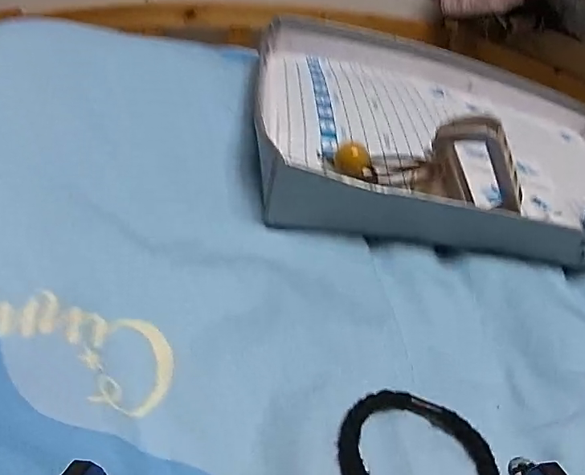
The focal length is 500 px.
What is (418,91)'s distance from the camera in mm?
399

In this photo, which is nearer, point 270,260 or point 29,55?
point 270,260

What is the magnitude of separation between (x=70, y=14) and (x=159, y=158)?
36.85 inches

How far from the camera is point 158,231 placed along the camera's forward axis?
8.35 inches

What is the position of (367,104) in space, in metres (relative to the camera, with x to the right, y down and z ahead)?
(0.053, -0.098, 0.352)

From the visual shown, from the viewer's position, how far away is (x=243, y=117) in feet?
0.979

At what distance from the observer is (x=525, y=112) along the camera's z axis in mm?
453

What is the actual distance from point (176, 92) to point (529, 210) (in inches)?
9.28

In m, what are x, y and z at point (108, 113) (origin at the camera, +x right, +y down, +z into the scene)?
(-0.101, -0.072, 0.258)

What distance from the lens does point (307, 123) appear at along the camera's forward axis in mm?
313

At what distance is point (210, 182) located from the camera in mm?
249

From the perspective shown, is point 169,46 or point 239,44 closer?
point 169,46

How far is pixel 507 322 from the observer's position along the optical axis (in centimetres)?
21.5

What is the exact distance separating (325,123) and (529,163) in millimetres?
170

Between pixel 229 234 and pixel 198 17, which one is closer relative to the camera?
pixel 229 234

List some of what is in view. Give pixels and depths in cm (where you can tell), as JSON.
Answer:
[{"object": "grey tray", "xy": [405, 225], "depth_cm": 23.7}, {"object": "yellow bead tie", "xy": [350, 157]}, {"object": "metal clasp", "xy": [477, 165]}, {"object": "black hair tie", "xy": [419, 464]}]

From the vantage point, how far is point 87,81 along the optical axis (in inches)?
10.59

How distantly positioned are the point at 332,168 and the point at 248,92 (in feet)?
0.286
